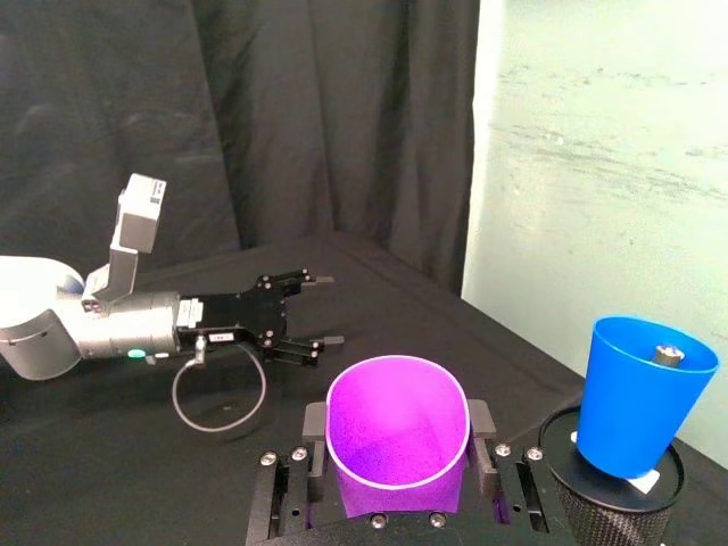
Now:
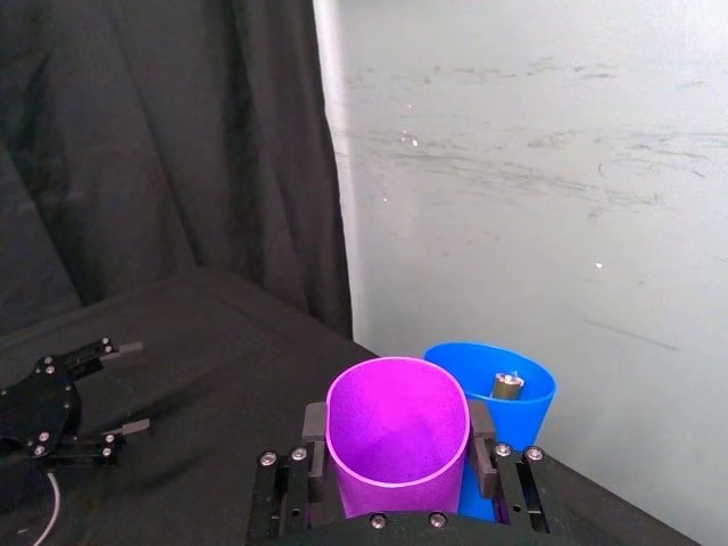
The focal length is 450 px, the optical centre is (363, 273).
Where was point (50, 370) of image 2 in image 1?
[268, 286]
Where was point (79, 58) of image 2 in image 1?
[277, 37]
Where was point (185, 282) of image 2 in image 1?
[326, 242]
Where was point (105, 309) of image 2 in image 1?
[260, 255]
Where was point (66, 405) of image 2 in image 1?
[282, 314]
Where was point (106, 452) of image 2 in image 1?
[314, 354]
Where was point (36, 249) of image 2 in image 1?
[217, 196]
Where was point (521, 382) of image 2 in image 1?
[681, 356]
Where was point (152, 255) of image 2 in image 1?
[301, 214]
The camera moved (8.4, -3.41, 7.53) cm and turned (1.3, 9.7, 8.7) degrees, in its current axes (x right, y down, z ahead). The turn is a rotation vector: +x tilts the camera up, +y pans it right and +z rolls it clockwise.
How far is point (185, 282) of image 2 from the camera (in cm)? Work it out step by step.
In image 1: (326, 242)
Lens distortion: small
Without the rotation = (326, 242) rotated by (-1.3, -9.7, -8.7) degrees = (244, 263)
Parallax in x = 244 − 185 = 59 px
Pixels from centre = 244 − 363 = -119 px
Depth = (focal length × move right − pixels from centre × move ahead) / parallax = (450 × 8.4 − (-119) × 7.53) / 59 = (3780 − (-896.07)) / 59 = 4676.07 / 59 = 79.3 cm
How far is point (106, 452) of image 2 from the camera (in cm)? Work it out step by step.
In image 1: (314, 354)
Lens distortion: small
Without the rotation = (314, 354) rotated by (-1.3, -9.7, -8.7) degrees = (249, 380)
Parallax in x = 249 − 106 = 143 px
Pixels from centre = 249 − 363 = -114 px
Depth = (focal length × move right − pixels from centre × move ahead) / parallax = (450 × 8.4 − (-114) × 7.53) / 143 = (3780 − (-858.42)) / 143 = 4638.42 / 143 = 32.4 cm
